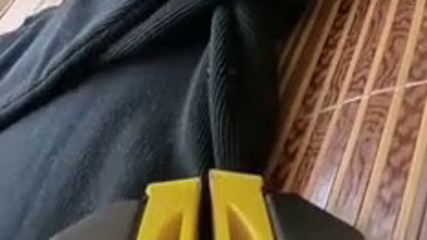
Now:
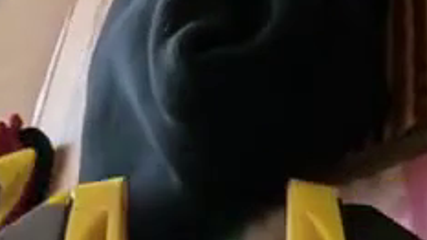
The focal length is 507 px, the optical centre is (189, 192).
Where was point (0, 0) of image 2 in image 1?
out of view
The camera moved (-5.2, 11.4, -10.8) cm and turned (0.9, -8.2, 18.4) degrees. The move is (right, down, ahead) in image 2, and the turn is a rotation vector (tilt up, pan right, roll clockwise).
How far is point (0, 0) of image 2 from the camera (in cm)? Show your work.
In image 1: out of view, so can't triangulate
Depth by eye ≈ 210.9 cm
